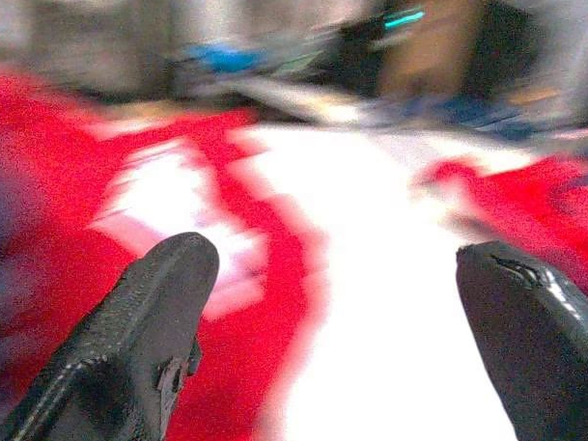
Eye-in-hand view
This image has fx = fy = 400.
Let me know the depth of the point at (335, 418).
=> 7.1 inches
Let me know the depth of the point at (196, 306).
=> 3.6 inches
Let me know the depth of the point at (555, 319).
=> 2.5 inches
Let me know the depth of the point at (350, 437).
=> 6.8 inches
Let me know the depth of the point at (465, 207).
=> 15.8 inches
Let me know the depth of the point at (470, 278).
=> 3.6 inches
